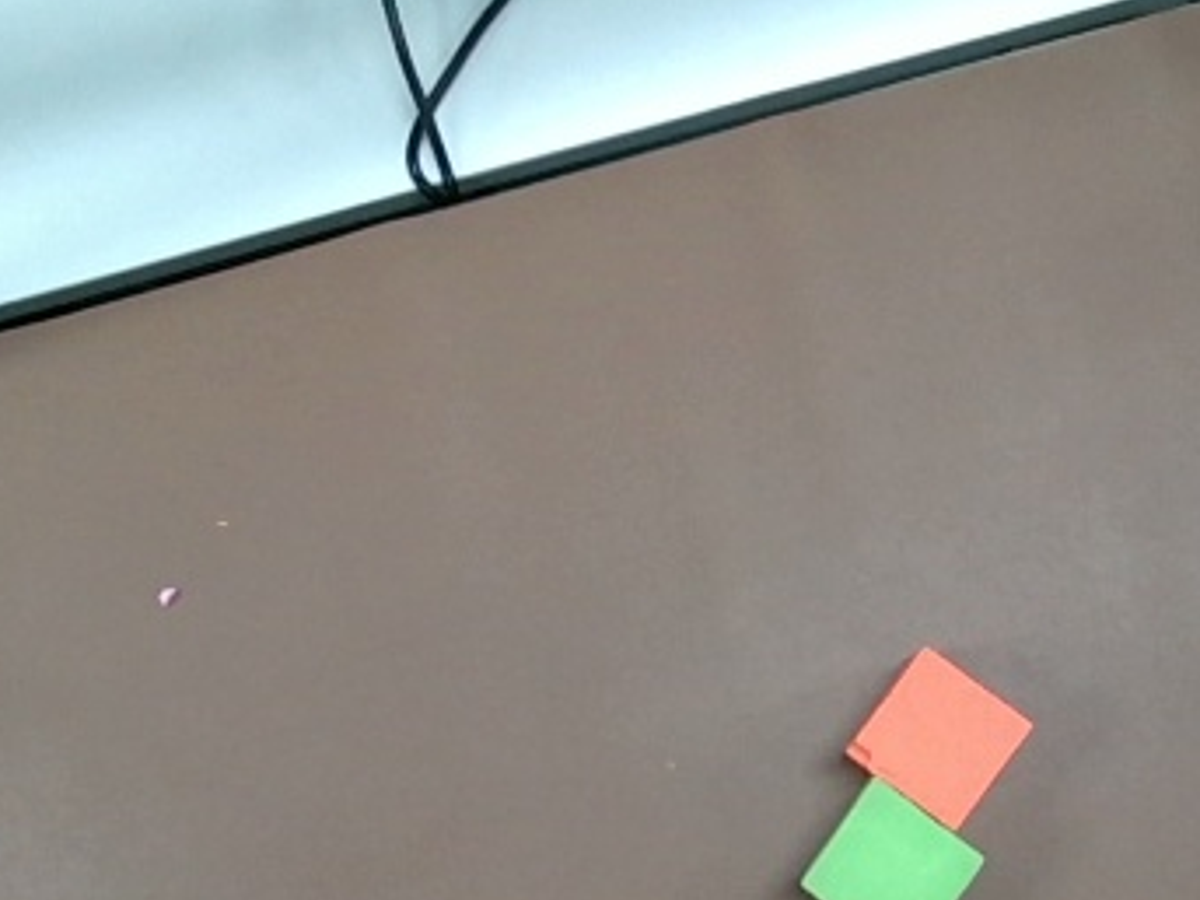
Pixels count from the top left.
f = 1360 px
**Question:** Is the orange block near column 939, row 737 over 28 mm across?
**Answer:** Yes.

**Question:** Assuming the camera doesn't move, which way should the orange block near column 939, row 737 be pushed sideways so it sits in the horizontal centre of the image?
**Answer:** Left.

